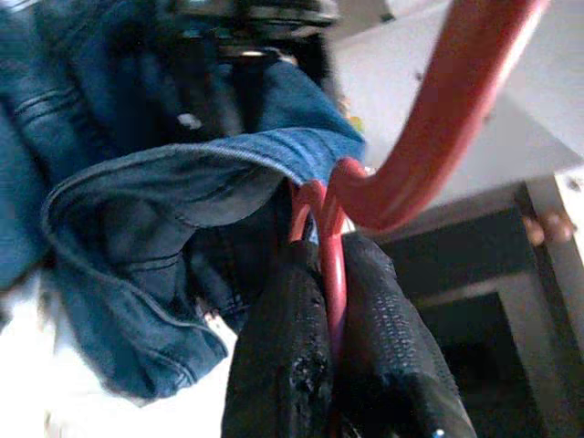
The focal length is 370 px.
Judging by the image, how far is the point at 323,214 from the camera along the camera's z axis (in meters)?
0.072

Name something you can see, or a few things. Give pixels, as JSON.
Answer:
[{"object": "red wire", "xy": [331, 265]}]

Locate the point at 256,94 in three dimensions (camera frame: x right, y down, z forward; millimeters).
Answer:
(-17, -58, 174)

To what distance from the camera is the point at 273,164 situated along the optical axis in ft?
0.356

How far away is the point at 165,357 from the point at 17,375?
0.078m

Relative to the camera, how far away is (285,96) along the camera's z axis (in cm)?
17.1

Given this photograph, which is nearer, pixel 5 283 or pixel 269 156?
pixel 269 156

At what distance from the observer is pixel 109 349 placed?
203 millimetres

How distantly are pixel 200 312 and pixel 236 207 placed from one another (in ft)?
0.374

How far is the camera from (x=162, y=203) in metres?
0.161

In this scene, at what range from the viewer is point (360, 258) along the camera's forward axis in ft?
0.238

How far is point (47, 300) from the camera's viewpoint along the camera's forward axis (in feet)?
0.599

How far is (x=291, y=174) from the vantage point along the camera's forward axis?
4.27 inches

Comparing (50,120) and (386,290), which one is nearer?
(386,290)

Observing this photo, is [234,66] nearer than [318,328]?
No

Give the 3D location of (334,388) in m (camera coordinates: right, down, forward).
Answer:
(0.007, 0.029, 0.061)

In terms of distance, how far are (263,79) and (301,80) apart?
0.019m

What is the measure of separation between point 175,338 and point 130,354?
26 mm
